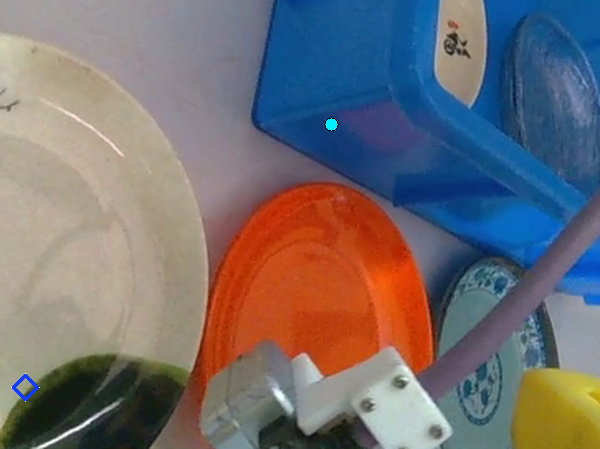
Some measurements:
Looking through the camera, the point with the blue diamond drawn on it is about 0.204 metres away.
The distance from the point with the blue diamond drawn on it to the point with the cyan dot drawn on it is 0.148 metres.
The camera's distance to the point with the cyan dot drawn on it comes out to 0.263 metres.
